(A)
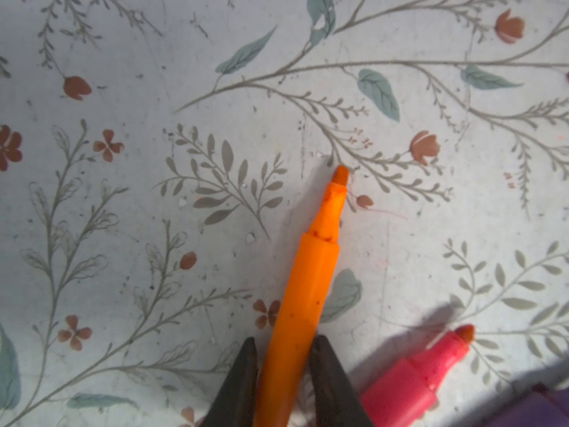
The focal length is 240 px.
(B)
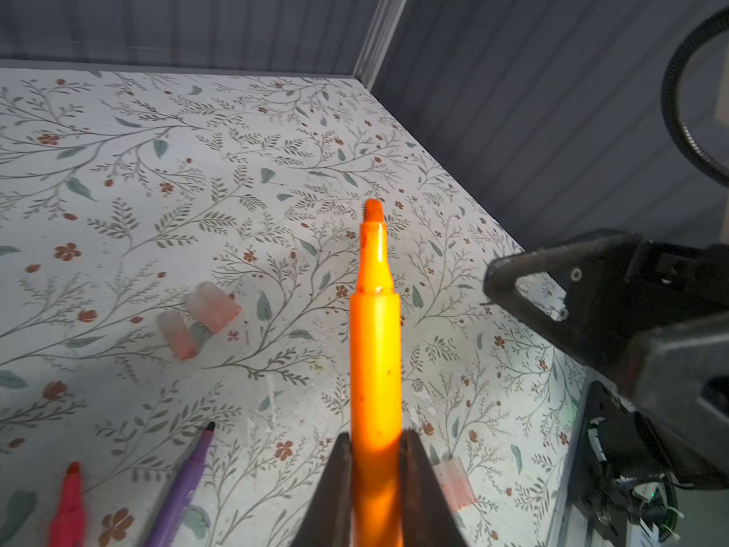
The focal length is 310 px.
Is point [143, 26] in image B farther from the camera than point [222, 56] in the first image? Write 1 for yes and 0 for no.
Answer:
1
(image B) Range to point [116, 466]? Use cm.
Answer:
21
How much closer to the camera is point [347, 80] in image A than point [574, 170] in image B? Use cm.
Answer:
45
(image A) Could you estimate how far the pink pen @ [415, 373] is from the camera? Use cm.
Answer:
8
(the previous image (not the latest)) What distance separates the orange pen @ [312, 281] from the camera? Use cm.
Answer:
8
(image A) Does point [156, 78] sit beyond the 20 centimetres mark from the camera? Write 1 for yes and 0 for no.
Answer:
0
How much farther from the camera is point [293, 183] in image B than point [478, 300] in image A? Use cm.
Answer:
33
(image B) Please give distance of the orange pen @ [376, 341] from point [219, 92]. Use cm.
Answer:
52
